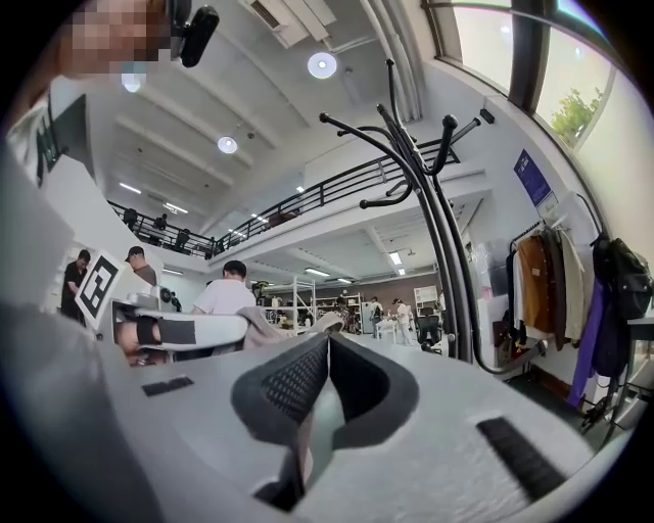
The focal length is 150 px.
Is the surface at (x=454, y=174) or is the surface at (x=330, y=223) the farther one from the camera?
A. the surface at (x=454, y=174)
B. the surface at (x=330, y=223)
B

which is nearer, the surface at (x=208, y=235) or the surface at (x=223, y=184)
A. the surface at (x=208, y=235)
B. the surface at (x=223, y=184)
B

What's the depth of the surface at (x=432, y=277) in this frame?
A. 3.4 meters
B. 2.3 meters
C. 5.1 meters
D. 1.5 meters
C

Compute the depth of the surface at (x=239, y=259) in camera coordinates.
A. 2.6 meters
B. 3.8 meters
B

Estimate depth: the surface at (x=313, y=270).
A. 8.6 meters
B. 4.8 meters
B

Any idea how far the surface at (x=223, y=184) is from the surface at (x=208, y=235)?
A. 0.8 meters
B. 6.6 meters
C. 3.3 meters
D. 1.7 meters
C

